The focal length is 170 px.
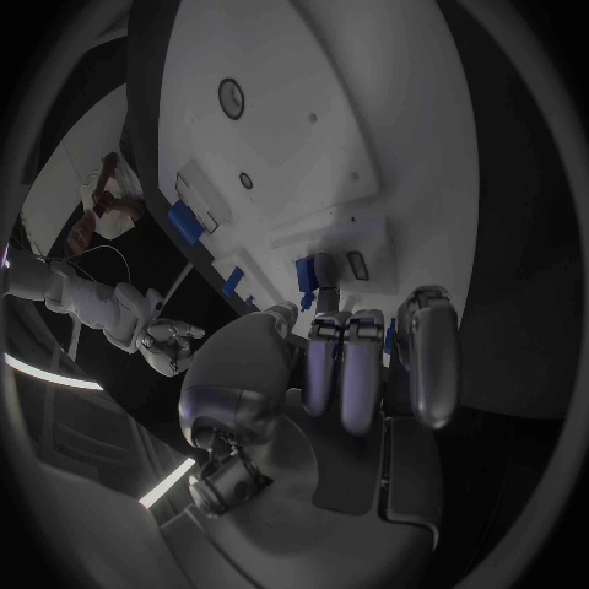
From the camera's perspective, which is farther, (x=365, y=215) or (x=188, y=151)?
(x=188, y=151)

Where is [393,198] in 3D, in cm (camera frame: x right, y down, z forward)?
(5.2, -4.2, 7.6)

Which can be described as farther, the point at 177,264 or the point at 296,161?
the point at 177,264

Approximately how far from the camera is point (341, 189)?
3.23 inches

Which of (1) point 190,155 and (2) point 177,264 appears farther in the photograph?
(2) point 177,264

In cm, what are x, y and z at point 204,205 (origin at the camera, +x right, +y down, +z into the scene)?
(-10.0, -7.8, 15.5)

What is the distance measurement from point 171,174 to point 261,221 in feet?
0.603

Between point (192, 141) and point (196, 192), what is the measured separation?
0.043 meters

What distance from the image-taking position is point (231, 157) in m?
0.105

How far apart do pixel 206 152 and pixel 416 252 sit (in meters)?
0.181

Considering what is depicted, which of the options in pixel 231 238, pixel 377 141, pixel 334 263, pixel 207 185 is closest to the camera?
pixel 377 141

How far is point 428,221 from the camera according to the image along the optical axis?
7.0 cm

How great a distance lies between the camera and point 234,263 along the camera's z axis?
24.0 centimetres

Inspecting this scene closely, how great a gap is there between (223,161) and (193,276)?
1463mm

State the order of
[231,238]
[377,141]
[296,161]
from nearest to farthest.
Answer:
[377,141] → [296,161] → [231,238]

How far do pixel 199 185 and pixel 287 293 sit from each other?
0.164m

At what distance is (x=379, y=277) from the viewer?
0.361 ft

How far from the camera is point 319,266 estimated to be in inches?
5.06

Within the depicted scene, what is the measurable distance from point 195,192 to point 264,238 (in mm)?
87

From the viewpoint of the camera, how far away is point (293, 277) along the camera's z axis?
0.183 metres

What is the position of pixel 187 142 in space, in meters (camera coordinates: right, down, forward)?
(-0.112, -0.125, 0.121)

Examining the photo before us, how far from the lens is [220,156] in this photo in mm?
111

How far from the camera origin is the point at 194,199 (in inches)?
6.23
